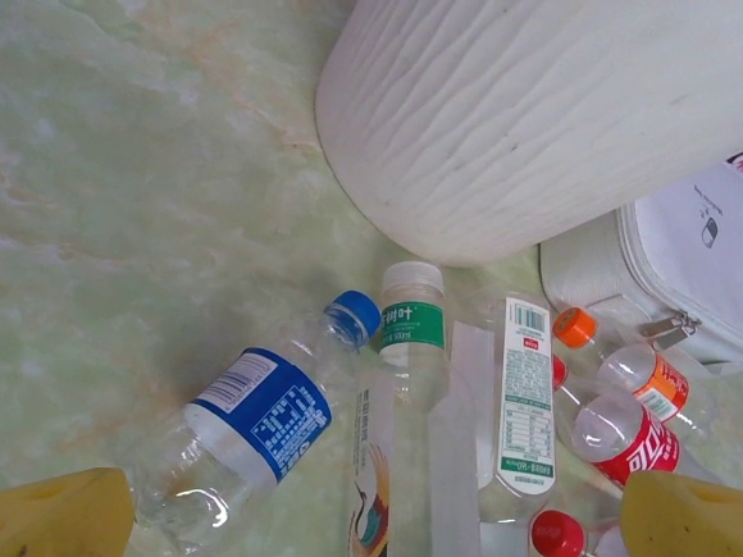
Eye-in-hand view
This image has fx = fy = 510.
**Question:** Tap the smooth red cap at 557,534 on its right side, camera view. Does the smooth red cap at 557,534 end up closer or farther, relative to the blue-capped bottle at 219,455?
**Answer:** closer

**Question:** If motion from the smooth red cap at 557,534's position to the blue-capped bottle at 219,455's position continued one more equal step, would it end up to the right or left of the blue-capped bottle at 219,455?
**Answer:** left

**Question:** Rebuilding this photo as paper cutout layers, should the blue-capped bottle at 219,455 be placed in front of the smooth red cap at 557,534?
**Answer:** yes

